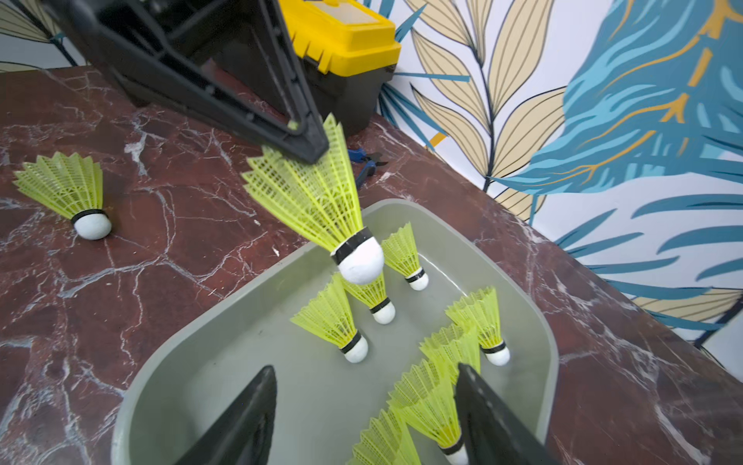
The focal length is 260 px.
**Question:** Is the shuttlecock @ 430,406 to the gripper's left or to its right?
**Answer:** Right, judging by the image.

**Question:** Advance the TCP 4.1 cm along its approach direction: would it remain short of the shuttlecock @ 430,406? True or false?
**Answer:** true

